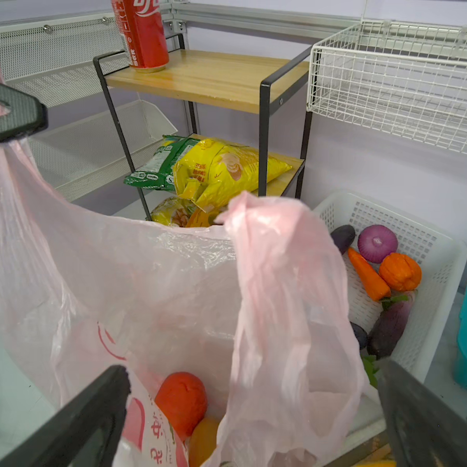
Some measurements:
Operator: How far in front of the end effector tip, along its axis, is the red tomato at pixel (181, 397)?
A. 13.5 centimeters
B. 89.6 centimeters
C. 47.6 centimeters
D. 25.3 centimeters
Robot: A
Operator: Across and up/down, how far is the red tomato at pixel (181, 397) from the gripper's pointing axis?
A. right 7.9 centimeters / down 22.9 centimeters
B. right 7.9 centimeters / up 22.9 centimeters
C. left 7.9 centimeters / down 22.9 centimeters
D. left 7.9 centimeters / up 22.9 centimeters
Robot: C
